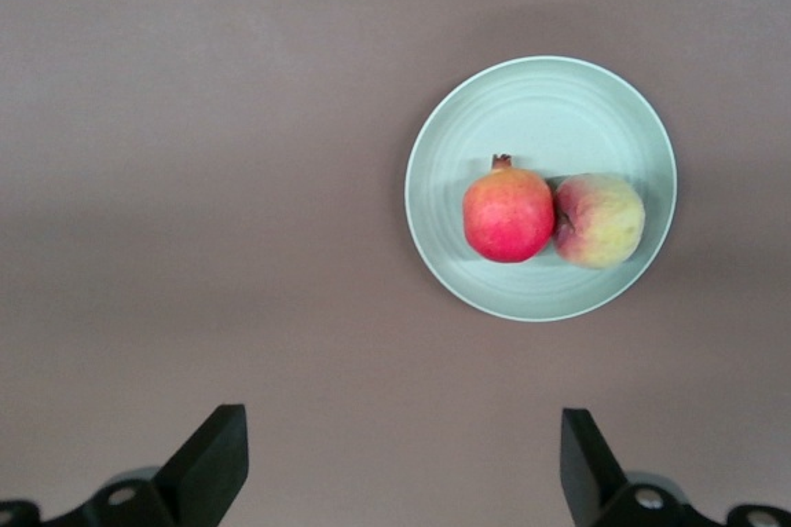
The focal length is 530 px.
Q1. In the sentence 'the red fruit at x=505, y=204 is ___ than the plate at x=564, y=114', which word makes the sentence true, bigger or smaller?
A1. Smaller

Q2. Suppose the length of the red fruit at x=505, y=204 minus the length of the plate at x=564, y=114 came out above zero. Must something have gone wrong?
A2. Yes

